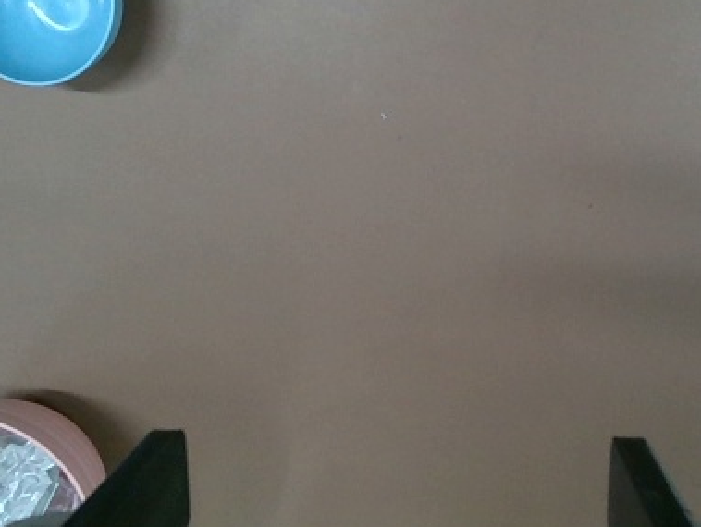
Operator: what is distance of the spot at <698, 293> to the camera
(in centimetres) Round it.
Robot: 60 centimetres
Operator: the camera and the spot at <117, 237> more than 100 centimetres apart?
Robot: No
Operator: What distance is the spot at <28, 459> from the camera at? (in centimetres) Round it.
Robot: 67 centimetres
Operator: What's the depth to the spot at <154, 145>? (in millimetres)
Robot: 636 millimetres
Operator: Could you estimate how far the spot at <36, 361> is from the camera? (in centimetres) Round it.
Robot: 71 centimetres
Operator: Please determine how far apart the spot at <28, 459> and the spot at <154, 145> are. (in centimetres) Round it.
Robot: 29 centimetres
